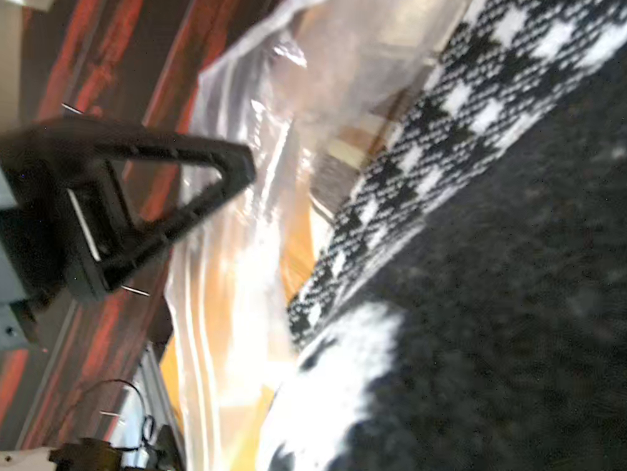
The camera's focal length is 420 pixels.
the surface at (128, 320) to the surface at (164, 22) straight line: 47.2 centimeters.
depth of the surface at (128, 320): 72.4 centimeters.
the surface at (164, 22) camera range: 65.4 centimeters.
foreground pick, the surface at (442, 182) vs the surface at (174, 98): The surface at (442, 182).
